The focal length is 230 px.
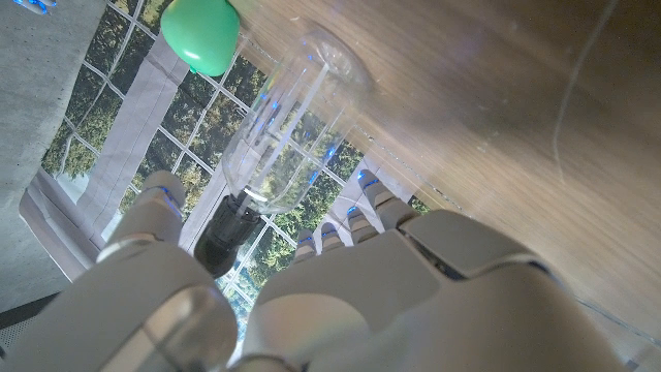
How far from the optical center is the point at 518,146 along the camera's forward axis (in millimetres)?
102

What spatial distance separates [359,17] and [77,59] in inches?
44.88

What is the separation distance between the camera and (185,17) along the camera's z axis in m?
0.227

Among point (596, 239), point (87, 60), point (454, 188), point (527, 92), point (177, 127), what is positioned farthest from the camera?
point (87, 60)

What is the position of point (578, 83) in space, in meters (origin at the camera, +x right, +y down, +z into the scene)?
(0.067, -0.026, 0.061)

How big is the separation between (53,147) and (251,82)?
31.33 inches

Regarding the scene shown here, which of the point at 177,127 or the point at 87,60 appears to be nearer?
the point at 177,127

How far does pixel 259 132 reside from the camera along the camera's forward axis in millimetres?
149

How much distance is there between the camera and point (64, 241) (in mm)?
780

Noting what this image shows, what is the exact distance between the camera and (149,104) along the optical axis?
0.714 meters

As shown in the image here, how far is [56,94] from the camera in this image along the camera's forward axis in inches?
31.23

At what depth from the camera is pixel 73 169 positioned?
80.1 cm

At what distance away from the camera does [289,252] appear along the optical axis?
623 millimetres

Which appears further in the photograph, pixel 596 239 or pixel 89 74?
pixel 89 74

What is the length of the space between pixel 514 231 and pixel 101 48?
1.166m

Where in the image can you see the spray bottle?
[284,146]

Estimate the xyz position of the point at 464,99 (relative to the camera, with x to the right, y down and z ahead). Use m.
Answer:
(0.061, -0.037, 0.102)

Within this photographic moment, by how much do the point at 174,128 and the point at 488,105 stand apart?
2.658 ft
